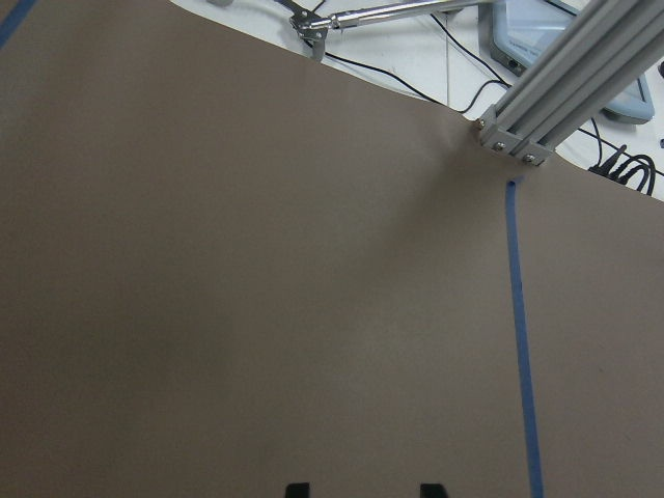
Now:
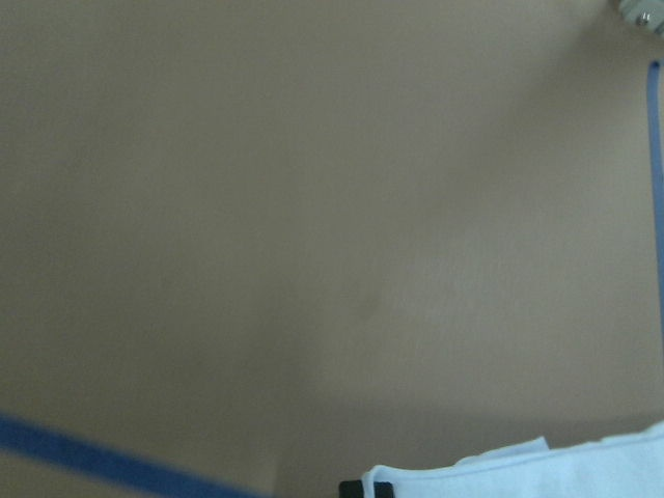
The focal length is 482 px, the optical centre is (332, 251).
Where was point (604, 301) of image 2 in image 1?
[490, 314]
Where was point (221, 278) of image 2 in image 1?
[171, 335]
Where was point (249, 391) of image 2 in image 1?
[204, 429]
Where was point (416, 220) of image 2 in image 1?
[333, 265]
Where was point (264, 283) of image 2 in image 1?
[208, 335]
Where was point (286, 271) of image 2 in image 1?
[227, 322]
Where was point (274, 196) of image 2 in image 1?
[210, 258]
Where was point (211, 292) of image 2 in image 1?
[163, 348]
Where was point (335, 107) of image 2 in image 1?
[256, 173]
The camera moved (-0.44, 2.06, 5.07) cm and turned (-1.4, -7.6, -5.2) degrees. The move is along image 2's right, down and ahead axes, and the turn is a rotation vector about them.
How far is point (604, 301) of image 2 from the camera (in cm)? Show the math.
Match in image 1: (490, 314)
Lens distortion: small
With the camera's turn undone = (490, 314) rotated by (1.4, 7.6, 5.2) degrees = (557, 323)
Disparity in x = 557 − 604 = -47 px
Pixels from centre = 557 − 332 = 225 px
Depth = (focal length × move right − pixels from centre × move ahead) ÷ disparity = (482 × (-0.44) − 225 × 5.07) ÷ (-47) = (-212.08 − 1140.75) ÷ (-47) = -1352.83 ÷ (-47) = 28.8 cm
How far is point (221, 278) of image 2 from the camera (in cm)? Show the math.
Match in image 1: (171, 335)
Lens distortion: small
With the camera's turn undone = (171, 335) rotated by (1.4, 7.6, 5.2) degrees = (234, 309)
Disparity in y = 309 − 278 = 31 px
Pixels from centre = 309 − 251 = 58 px
Depth = (focal length × move down − pixels from centre × move ahead) ÷ disparity = (482 × 2.06 − 58 × 5.07) ÷ 31 = (992.92 − 294.06) ÷ 31 = 698.86 ÷ 31 = 22.5 cm
